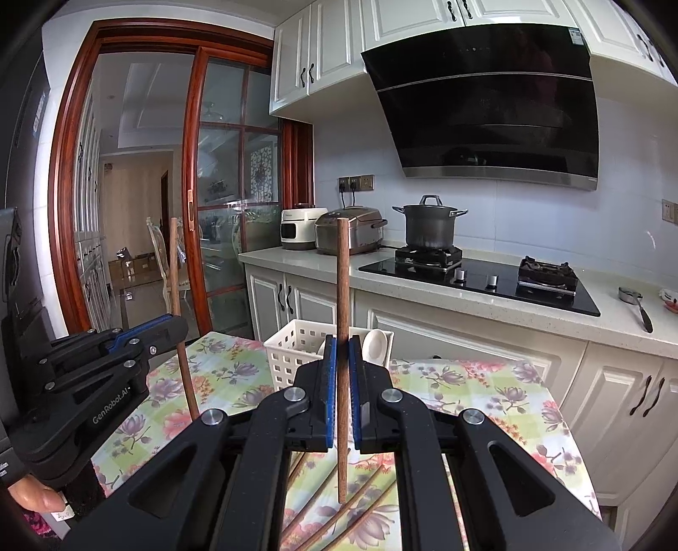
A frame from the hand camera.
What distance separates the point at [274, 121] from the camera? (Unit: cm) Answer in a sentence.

Measured from the camera, the point at [274, 121] is 150.3 cm away.

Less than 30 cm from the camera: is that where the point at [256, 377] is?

nope

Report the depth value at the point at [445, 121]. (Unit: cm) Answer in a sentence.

In this image, the depth of the point at [445, 121] is roughly 84.5 cm.

